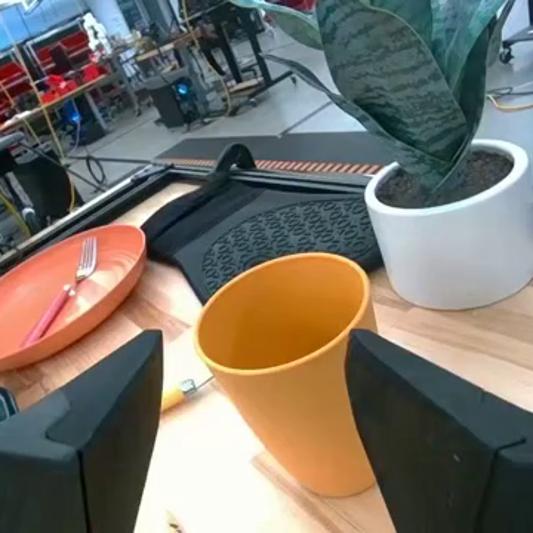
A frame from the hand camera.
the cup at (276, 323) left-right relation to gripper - Right
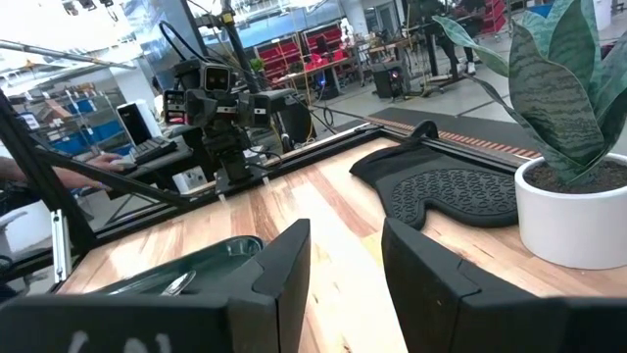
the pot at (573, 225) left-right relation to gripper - Right
